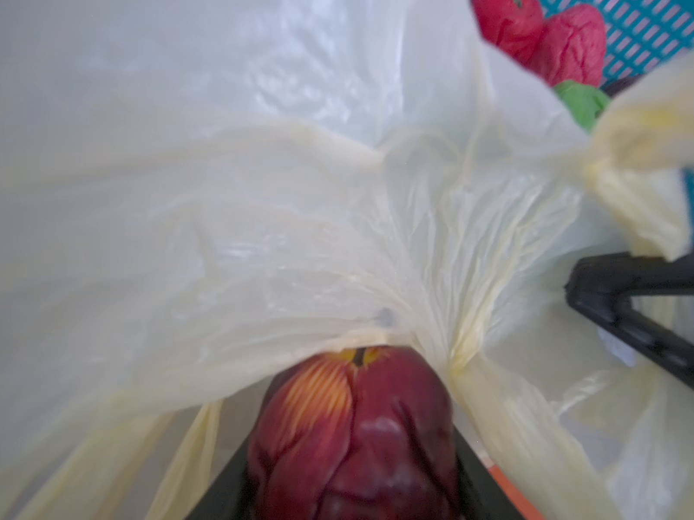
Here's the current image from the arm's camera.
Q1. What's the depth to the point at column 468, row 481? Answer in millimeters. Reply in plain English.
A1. The camera is separated from the point at column 468, row 481 by 66 millimeters.

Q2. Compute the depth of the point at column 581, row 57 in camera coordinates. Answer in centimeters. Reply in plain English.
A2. Along the camera's viewing axis, the point at column 581, row 57 is 22 centimeters out.

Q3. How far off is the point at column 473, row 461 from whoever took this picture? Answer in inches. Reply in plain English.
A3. The z-distance from the camera to the point at column 473, row 461 is 3 inches.

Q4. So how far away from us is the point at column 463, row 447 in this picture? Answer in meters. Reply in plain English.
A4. The camera is separated from the point at column 463, row 447 by 0.08 meters.

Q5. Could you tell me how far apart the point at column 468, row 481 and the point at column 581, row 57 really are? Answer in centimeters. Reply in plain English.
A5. A string stretched from the point at column 468, row 481 to the point at column 581, row 57 would measure 29 centimeters.

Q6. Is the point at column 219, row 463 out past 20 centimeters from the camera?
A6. nope

